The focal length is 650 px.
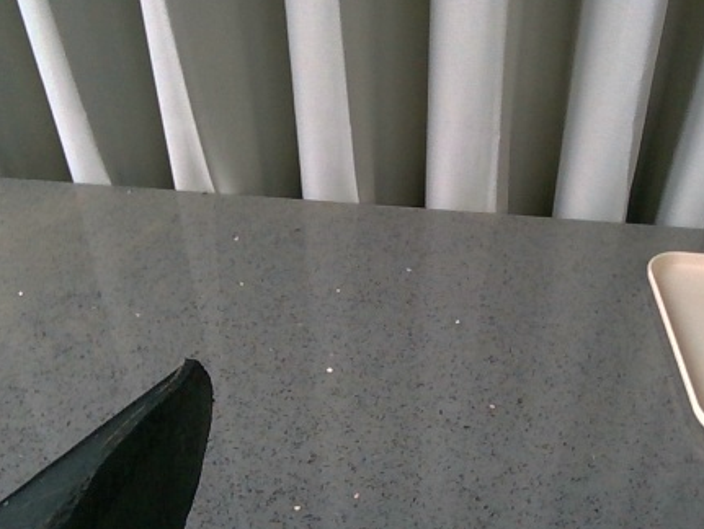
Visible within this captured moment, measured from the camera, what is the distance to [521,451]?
39.3 centimetres

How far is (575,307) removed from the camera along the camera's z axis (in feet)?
1.688

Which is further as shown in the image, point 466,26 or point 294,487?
point 466,26

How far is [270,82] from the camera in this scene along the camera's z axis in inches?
25.91

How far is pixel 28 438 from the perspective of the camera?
1.393 ft

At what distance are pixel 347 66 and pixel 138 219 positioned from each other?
0.848ft

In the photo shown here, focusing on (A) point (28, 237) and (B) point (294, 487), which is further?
(A) point (28, 237)

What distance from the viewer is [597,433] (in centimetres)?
40.3

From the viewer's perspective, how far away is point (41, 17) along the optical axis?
60.7 cm

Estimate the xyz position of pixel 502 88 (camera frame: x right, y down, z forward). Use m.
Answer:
(0.135, -0.157, 0.570)

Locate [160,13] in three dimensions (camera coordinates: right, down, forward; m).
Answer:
(-0.164, -0.217, 0.572)

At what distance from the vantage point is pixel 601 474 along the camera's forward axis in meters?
0.377

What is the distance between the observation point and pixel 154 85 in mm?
685

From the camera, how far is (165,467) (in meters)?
0.087

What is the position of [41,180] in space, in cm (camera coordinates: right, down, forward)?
(-35.1, -9.6, 76.8)

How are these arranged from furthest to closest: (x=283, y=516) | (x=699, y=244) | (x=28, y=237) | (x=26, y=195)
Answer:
(x=26, y=195)
(x=28, y=237)
(x=699, y=244)
(x=283, y=516)

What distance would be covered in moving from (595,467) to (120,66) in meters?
0.573

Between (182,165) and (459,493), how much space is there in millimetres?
459

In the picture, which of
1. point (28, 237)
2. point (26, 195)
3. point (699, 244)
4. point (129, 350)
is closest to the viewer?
point (129, 350)

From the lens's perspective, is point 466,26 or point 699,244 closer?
point 466,26

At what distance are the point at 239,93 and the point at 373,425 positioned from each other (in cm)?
38.0

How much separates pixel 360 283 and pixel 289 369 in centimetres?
11.8

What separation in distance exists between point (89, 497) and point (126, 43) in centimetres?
66.0
